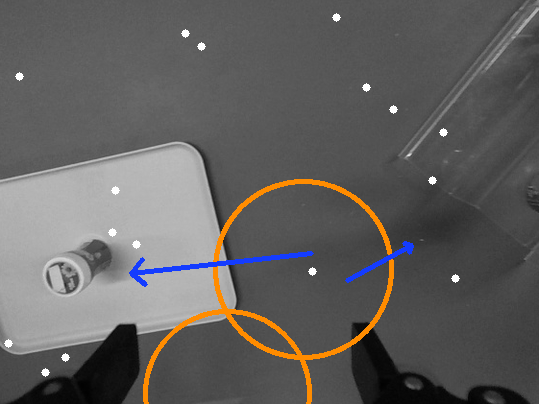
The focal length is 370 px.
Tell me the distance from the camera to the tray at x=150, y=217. 0.529 m.
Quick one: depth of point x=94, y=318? 0.566 m.
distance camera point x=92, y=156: 0.516 m.
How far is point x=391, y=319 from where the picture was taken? 0.549 m.
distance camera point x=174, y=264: 0.542 m.
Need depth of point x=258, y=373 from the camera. 0.576 m.
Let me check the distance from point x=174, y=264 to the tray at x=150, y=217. 0.077 m.
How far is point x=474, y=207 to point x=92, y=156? 0.536 m.
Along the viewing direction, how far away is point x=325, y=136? 0.498 m.
